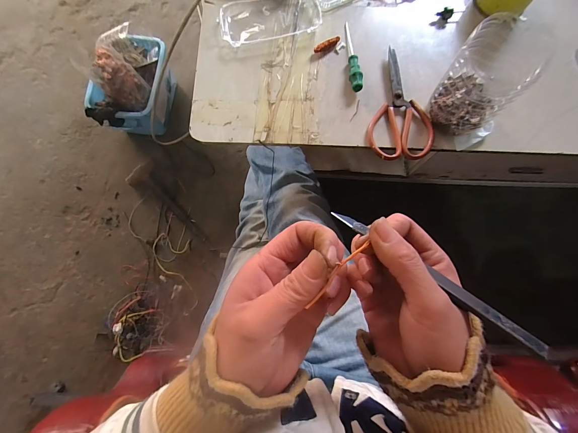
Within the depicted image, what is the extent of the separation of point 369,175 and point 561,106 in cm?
41.6

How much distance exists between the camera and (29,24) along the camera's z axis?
103.6 cm

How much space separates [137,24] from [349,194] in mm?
972

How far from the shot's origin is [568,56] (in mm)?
493

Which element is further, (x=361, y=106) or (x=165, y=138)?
(x=165, y=138)

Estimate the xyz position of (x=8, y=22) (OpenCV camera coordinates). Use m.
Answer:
(-1.022, -0.707, 1.043)

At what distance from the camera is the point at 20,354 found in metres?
0.817

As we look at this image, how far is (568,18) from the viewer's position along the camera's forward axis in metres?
0.504

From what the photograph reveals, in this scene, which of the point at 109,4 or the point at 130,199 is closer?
the point at 130,199

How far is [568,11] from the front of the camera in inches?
19.99

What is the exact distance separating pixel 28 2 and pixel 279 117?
1.268 metres

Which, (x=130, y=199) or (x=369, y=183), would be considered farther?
(x=130, y=199)

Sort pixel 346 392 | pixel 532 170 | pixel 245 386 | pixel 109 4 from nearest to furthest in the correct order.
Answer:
pixel 245 386 < pixel 346 392 < pixel 532 170 < pixel 109 4

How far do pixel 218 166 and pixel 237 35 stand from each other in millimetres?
469

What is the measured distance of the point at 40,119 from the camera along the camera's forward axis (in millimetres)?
977

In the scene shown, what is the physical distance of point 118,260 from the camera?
0.875 meters

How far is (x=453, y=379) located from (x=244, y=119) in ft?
1.483

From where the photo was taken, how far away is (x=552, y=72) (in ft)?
1.606

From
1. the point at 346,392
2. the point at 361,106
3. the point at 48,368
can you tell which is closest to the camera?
the point at 346,392

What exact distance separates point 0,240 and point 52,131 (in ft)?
1.257

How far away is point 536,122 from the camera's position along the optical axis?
47.7cm

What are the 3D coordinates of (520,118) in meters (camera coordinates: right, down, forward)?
(0.391, -0.166, 0.483)

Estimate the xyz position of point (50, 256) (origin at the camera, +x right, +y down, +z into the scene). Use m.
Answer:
(-0.732, 0.121, 0.880)
